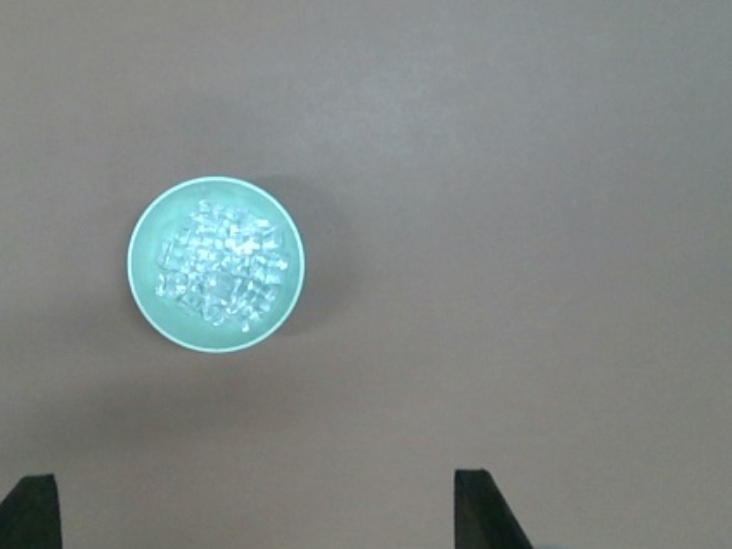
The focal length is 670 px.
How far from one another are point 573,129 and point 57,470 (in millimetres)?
525

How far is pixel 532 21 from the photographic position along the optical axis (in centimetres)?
55.5

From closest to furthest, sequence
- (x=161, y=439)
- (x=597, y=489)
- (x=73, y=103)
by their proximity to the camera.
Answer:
(x=73, y=103), (x=161, y=439), (x=597, y=489)

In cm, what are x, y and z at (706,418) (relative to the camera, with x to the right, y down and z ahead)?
(29.6, 12.5, 61.9)

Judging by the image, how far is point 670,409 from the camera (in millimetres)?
614

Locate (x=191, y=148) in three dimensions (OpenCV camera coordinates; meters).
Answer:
(-0.144, -0.104, 0.537)

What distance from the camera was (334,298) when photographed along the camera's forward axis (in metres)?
0.567

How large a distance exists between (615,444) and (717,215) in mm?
215

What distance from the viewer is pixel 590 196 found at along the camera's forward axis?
1.905ft

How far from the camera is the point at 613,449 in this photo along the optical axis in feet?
2.013

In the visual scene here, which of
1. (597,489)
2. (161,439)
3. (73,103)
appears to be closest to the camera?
(73,103)

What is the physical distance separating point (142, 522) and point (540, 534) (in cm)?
34.9

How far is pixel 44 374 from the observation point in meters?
0.548

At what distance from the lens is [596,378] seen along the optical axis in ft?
1.978

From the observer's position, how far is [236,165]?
1.782 feet

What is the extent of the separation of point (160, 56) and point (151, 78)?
0.77 inches

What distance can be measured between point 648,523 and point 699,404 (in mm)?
116

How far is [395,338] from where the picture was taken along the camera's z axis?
0.578m

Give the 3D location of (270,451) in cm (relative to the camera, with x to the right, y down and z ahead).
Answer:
(-8.3, 15.2, 57.9)

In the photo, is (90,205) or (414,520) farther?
(414,520)

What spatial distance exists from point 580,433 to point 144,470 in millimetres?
379

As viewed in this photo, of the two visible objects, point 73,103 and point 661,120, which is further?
point 661,120

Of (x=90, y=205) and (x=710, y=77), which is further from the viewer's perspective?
(x=710, y=77)
